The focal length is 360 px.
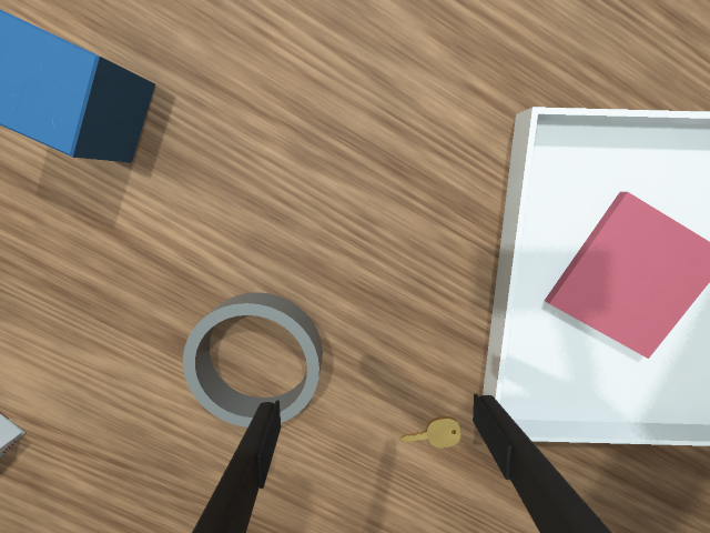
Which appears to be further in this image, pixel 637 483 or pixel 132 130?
pixel 637 483

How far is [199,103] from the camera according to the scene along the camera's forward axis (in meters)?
0.23

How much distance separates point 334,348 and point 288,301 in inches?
1.91

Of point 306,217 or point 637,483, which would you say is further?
point 637,483

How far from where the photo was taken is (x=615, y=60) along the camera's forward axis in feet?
0.72

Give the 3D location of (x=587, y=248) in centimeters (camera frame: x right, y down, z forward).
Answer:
(15.4, -1.2, 23.8)

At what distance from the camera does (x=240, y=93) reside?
22.6cm

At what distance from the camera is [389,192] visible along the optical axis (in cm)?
23.9

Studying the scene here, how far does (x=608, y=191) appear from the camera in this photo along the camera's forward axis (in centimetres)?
23.5

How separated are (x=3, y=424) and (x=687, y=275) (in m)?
0.51

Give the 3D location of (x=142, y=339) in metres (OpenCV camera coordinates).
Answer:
(-0.157, 0.054, 0.264)

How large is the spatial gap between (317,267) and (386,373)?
0.10 metres

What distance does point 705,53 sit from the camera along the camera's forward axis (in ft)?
0.72

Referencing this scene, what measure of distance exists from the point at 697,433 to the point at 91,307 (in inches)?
17.77

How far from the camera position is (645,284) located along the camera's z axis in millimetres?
242

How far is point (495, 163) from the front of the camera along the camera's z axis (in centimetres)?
23.5

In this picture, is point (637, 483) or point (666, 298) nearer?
point (666, 298)
